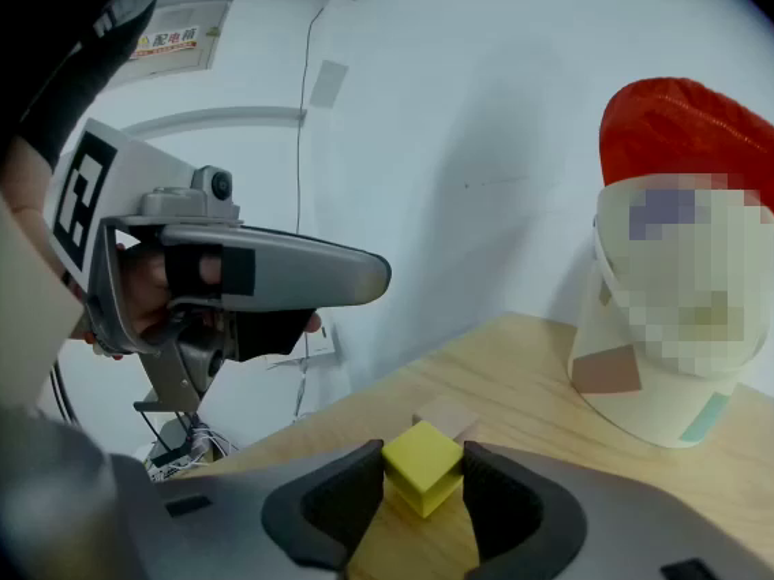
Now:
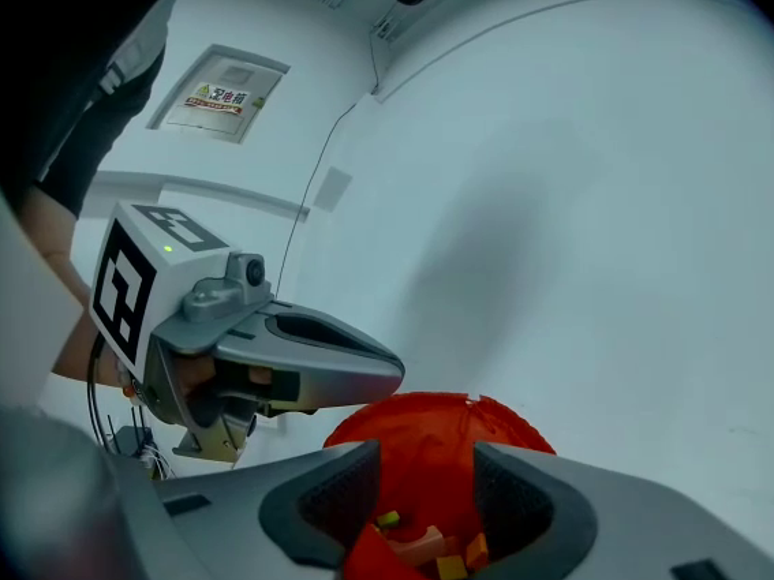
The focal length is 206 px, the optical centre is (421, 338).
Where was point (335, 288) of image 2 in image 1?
[373, 167]
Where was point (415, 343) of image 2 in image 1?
[520, 163]
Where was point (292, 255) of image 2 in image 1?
[300, 163]
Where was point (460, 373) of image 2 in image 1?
[584, 174]
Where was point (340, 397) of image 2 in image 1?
on the gripper
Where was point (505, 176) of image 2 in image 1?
out of view
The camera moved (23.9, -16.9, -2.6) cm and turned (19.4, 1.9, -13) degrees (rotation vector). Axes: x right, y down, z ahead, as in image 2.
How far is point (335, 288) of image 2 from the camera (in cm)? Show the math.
Same point in image 1: (373, 167)
Lens distortion: too large to triangulate
Estimated depth ≈ 68.7 cm
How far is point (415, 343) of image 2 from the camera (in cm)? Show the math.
Same point in image 1: (520, 163)
Lens distortion: too large to triangulate
Estimated depth ≈ 40.8 cm
